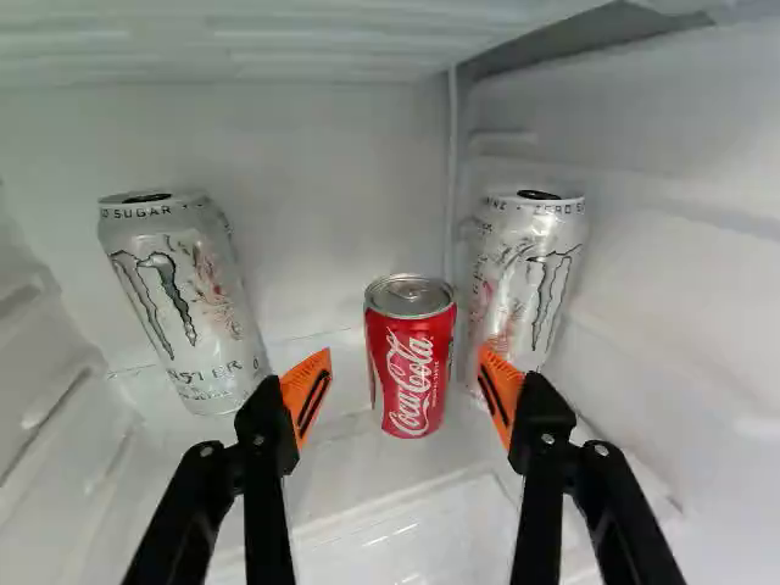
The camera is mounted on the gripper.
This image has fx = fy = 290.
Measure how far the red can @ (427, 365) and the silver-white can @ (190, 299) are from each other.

About 14.6 centimetres apart.

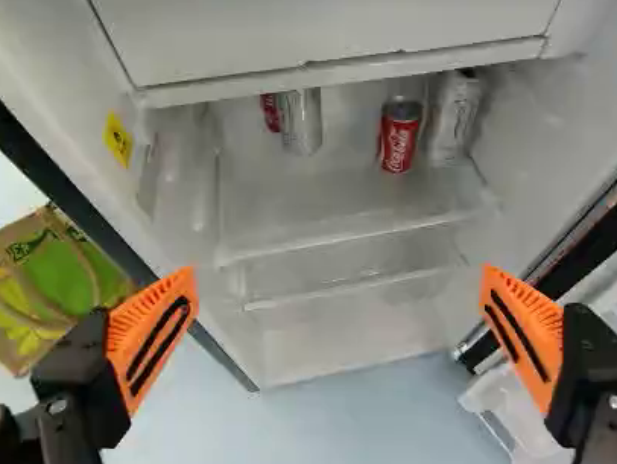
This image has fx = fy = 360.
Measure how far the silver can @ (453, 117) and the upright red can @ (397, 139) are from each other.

About 7.7 centimetres apart.

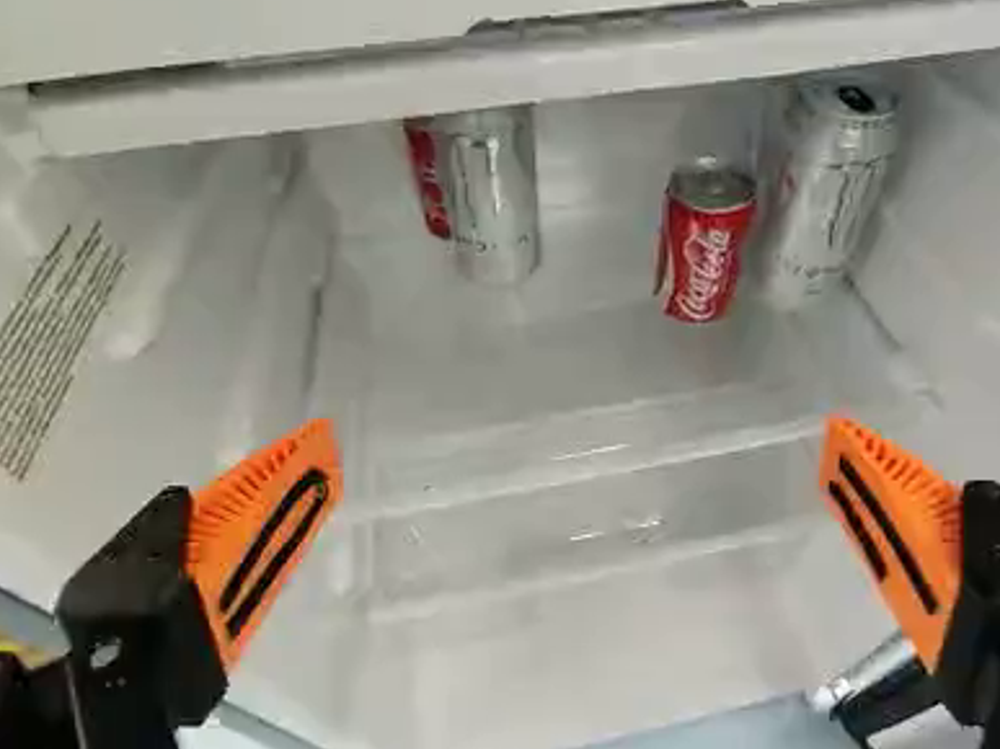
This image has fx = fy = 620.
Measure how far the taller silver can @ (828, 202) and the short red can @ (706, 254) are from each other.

About 7.7 centimetres apart.

